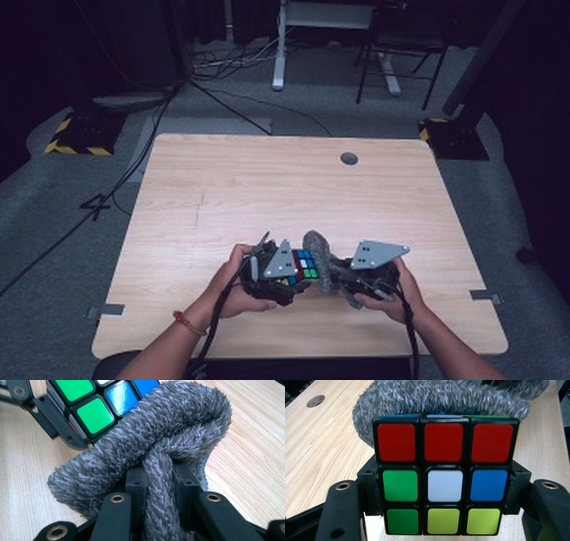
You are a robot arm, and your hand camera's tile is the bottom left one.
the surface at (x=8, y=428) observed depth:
0.229 m
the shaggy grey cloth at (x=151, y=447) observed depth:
0.088 m
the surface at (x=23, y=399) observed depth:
0.092 m
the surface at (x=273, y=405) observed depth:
0.348 m
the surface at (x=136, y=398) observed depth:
0.140 m
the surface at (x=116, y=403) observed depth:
0.132 m
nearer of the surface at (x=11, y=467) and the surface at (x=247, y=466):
the surface at (x=11, y=467)
